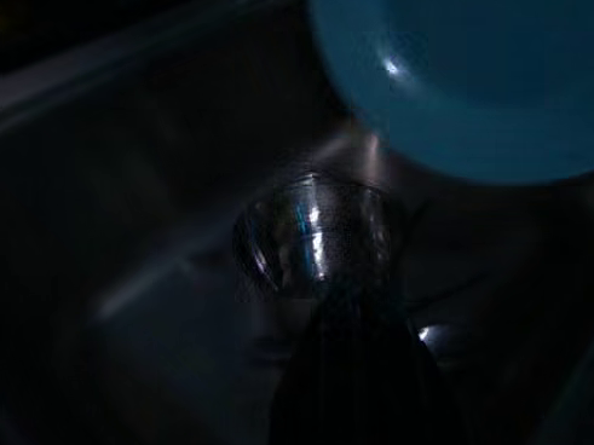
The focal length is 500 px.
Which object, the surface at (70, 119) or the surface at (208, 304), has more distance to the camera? surface at (208, 304)
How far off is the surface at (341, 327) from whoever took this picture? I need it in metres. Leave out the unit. 0.093
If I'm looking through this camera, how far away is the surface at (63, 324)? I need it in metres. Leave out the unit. 0.376
